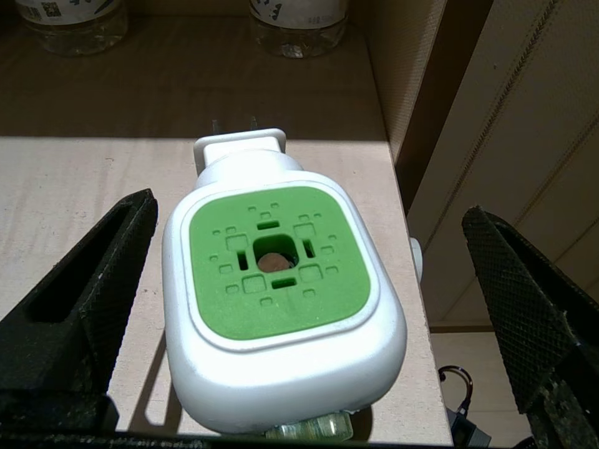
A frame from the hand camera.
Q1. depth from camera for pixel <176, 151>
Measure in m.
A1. 0.221 m.

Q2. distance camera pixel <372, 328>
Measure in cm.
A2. 7.7 cm.

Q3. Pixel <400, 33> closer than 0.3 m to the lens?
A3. Yep.

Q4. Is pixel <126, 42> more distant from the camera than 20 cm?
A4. Yep.

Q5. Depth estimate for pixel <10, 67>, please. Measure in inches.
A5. 10.7 in.

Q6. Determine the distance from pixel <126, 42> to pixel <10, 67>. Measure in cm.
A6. 8.1 cm.

